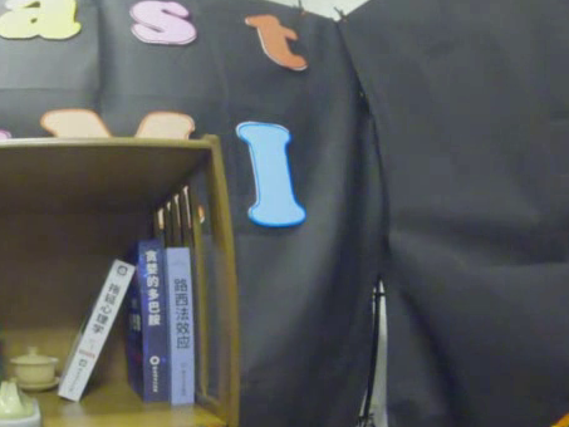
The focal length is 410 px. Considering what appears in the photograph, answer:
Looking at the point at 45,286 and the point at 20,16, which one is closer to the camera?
the point at 45,286

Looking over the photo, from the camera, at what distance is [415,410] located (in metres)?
1.03

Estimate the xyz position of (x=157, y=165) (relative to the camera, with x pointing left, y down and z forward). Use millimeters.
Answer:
(170, -78, 547)

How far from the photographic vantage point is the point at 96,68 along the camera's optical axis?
927mm

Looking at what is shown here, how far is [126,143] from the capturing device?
468 mm

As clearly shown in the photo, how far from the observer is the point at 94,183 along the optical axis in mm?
580

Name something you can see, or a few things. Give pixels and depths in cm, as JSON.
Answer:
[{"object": "small pot", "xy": [34, 367], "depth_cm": 50.4}, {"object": "countertop", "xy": [107, 422], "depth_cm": 39.5}, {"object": "white lidded dish", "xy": [11, 415], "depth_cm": 31.1}, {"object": "shelf roof", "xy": [6, 170], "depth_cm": 45.5}]

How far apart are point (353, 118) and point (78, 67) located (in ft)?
2.58

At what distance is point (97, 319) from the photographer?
52.7cm

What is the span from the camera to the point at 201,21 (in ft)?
3.81

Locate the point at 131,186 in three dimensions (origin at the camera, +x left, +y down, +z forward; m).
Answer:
(0.237, -0.052, 0.616)

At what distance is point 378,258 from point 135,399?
2.752ft

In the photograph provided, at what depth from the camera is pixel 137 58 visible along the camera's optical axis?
997 mm

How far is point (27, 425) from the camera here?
0.31 metres

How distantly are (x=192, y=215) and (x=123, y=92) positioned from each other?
0.56 meters

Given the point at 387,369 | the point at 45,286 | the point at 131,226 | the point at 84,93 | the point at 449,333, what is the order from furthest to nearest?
the point at 387,369 → the point at 449,333 → the point at 84,93 → the point at 131,226 → the point at 45,286

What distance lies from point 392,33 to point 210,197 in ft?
3.79

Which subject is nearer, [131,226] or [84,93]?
[131,226]
